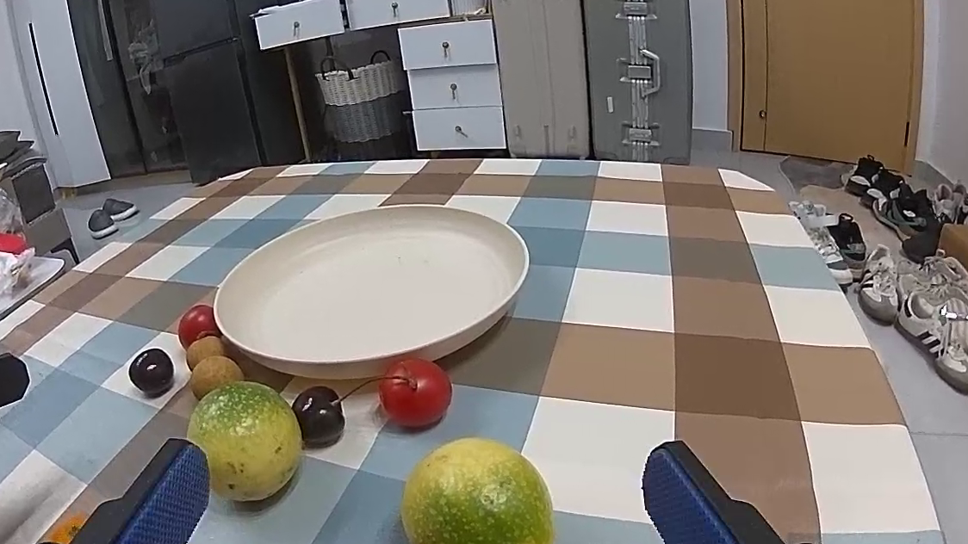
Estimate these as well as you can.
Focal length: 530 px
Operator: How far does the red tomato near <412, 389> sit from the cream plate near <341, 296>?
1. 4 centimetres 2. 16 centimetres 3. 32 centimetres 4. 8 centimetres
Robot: 2.
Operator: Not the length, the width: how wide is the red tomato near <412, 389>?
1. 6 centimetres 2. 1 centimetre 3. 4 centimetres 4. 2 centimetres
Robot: 3.
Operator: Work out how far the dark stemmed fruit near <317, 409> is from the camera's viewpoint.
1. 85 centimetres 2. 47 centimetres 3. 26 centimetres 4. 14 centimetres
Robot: 3.
